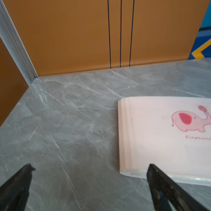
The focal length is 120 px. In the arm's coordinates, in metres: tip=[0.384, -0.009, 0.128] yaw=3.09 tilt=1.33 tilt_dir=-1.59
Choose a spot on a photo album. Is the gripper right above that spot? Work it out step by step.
Photo album: at (181, 142)
Spot straight below the gripper: (101, 204)
Error right in the picture ≈ 0.136 m
Error up in the picture ≈ 0.066 m
Picture right, in the arm's axes = (cos(yaw), sin(yaw)) = (cos(3.09), sin(3.09)) = (-0.999, 0.052)
Picture up, in the arm's axes = (-sin(yaw), cos(yaw)) = (-0.052, -0.999)
Move = error right · picture right + error up · picture up = 0.136 · (-0.999, 0.052) + 0.066 · (-0.052, -0.999) = (-0.139, -0.059) m
Target = tip + move = (0.384, -0.009) + (-0.139, -0.059) = (0.245, -0.068) m
Length of the move = √((-0.139)² + (-0.059)²) = 0.151 m
Lined up (within 0.02 m)? 0.151 ≥ 0.02, so no
